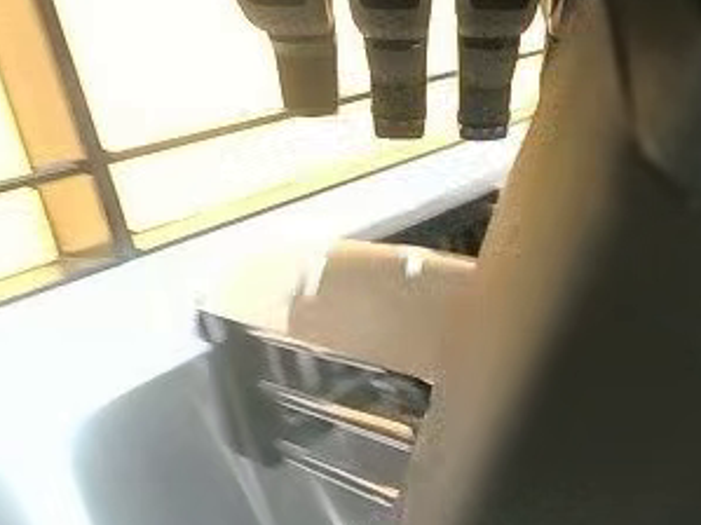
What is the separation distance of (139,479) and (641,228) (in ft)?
1.14

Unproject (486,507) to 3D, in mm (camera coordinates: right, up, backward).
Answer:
(14, -25, -76)

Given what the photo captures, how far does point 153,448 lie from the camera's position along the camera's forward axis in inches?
14.44

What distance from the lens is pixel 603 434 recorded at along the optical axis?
2.52 inches

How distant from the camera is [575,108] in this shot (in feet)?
0.19

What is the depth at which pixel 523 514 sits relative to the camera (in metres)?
0.07

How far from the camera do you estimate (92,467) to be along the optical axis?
0.35m

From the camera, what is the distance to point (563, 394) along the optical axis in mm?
64

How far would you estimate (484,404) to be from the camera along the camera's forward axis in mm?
72

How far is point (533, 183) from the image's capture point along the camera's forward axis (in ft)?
0.21

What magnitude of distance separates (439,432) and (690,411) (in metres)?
0.03

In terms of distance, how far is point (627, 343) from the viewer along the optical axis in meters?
0.06

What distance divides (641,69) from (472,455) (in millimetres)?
43

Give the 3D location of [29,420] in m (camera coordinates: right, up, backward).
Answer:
(-0.133, -0.065, -0.340)

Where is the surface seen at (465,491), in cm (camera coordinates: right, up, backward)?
(1.2, -2.4, -7.7)

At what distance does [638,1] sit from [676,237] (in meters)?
0.02
